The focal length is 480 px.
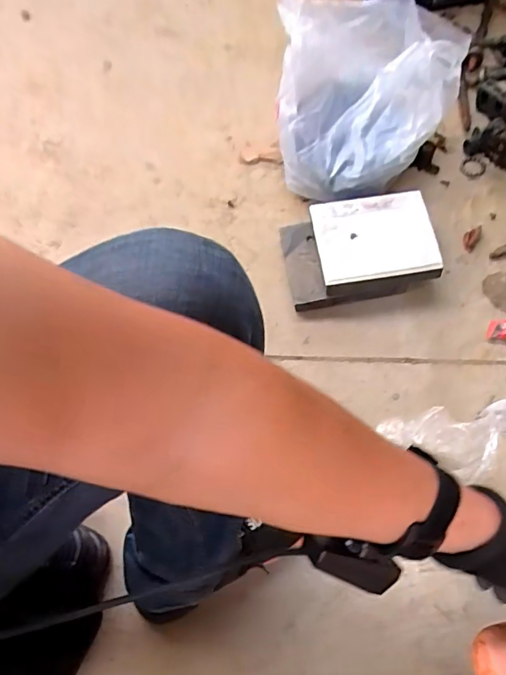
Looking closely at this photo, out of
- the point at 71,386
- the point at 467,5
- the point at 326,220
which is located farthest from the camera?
the point at 467,5

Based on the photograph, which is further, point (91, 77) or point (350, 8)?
point (91, 77)

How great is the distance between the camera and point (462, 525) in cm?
28.1

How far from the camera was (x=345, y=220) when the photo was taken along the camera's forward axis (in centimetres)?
78.9

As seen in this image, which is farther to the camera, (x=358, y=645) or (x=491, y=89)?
(x=491, y=89)

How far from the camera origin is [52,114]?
111.8cm

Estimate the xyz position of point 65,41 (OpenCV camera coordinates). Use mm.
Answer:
(-392, -624, 1230)

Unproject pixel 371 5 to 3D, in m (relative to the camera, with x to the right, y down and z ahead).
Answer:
(0.198, -0.517, 0.840)

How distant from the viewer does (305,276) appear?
79.3 centimetres

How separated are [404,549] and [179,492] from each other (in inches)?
5.92

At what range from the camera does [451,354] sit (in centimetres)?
71.5

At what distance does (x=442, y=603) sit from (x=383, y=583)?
32.9 centimetres

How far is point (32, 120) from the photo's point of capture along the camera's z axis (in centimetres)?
109.8

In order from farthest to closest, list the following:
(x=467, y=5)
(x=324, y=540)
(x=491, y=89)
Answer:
(x=467, y=5) > (x=491, y=89) > (x=324, y=540)

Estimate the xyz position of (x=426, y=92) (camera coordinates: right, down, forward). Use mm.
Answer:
(288, -387, 819)

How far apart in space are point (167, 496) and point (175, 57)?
3.617ft

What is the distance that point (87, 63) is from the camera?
3.934 ft

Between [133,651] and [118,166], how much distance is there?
0.886 m

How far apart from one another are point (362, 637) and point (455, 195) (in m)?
0.747

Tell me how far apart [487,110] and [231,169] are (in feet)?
1.627

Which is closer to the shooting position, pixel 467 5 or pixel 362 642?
pixel 362 642

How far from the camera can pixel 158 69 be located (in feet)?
3.694

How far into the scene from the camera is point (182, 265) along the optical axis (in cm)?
28.6
